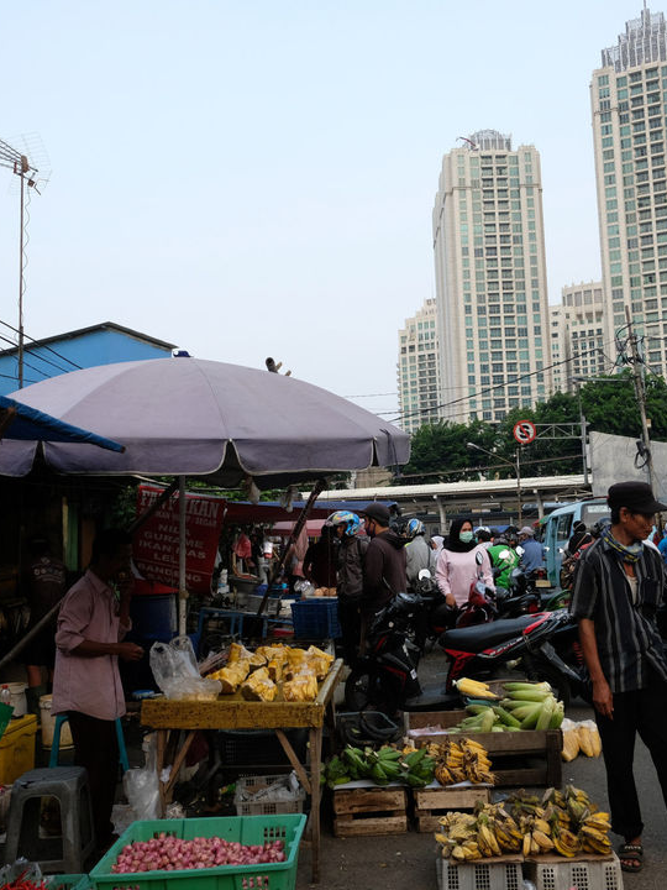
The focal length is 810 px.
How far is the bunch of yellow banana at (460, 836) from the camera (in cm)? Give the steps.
Edges: (439, 821), (493, 856)
Physical size ≈ 29.3 cm
Size in pixels = sqrt((493 - 439)^2 + (856 - 821)^2) = 64 px
Distance from the camera = focal length * physical size / size in pixels = 810 * 29.3 / 64 = 370.8 cm
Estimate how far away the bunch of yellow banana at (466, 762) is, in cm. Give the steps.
Edges: (434, 763), (491, 763)
Physical size ≈ 33.8 cm
Size in pixels = 491 - 434 = 57 px
Distance from the camera = focal length * physical size / size in pixels = 810 * 33.8 / 57 = 480.3 cm
